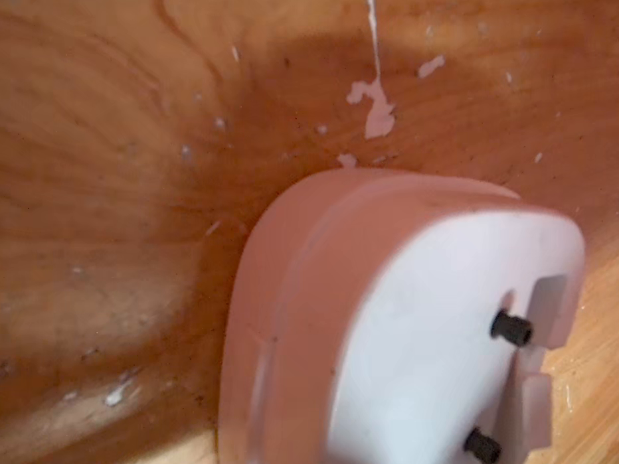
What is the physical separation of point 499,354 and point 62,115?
0.102 m

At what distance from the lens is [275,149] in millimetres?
97

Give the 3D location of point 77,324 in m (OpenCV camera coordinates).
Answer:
(-0.042, 0.016, 0.081)

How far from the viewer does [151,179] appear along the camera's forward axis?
0.273 ft

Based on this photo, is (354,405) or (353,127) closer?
(354,405)

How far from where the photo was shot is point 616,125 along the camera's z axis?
18.9 centimetres

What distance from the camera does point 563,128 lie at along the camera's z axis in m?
0.165

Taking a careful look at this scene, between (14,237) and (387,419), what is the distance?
0.072 metres

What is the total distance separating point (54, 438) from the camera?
0.273 feet

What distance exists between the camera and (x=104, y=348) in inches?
3.35

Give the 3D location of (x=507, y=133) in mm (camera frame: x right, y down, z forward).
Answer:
(63, -29, 145)

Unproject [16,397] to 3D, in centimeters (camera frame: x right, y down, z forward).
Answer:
(-5.2, 2.8, 7.8)

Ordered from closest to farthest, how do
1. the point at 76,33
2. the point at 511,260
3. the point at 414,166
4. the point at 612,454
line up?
the point at 76,33 < the point at 511,260 < the point at 414,166 < the point at 612,454

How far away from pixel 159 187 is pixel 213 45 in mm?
26

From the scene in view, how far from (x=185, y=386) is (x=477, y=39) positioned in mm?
112

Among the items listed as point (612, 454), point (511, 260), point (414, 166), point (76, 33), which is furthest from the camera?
point (612, 454)

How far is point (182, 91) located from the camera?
0.272ft

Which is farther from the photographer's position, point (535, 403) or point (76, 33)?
point (535, 403)

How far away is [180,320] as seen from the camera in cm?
9.3

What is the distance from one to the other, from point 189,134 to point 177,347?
4.1cm

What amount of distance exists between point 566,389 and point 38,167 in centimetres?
26.5

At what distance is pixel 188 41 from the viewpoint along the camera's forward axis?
8.2 centimetres

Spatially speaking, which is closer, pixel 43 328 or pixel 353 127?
pixel 43 328
